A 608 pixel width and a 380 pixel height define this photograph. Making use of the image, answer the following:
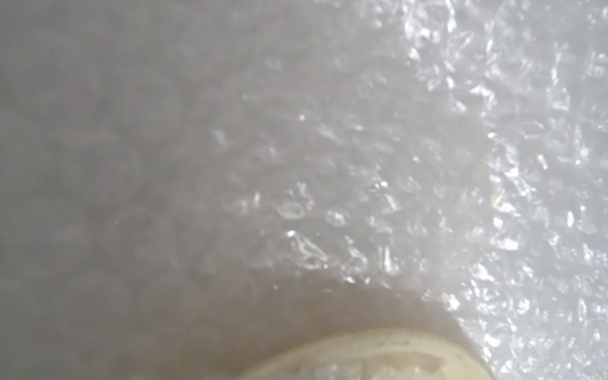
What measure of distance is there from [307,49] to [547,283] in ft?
0.33

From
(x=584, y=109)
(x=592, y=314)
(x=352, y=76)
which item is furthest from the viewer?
(x=592, y=314)

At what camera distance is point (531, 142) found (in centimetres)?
10.4

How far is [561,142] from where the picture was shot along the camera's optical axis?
0.11 metres

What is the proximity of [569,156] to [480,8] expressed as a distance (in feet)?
0.17

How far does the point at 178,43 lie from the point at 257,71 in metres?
0.01

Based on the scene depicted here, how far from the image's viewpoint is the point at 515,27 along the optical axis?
3.71 inches

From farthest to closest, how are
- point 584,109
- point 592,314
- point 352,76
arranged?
1. point 592,314
2. point 584,109
3. point 352,76

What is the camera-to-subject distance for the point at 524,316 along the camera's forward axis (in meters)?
0.12

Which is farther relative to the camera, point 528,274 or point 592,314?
point 592,314

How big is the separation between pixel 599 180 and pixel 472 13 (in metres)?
0.07

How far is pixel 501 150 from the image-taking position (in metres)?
0.10

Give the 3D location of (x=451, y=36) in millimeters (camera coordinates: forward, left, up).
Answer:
(87, -31, 30)

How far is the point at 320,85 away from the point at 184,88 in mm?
23

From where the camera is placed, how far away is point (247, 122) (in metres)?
0.07

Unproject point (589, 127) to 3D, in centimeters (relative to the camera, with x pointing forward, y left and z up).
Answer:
(11.4, -8.3, 1.7)

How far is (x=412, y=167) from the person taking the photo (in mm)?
88

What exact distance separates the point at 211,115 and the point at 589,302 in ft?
0.47

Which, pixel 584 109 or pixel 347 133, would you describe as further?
pixel 584 109

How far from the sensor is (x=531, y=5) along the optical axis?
0.10 meters

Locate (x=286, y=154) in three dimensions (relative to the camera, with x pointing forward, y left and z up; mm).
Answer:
(77, 3, 6)

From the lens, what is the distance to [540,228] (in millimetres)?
112

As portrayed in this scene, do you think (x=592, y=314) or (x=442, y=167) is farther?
(x=592, y=314)
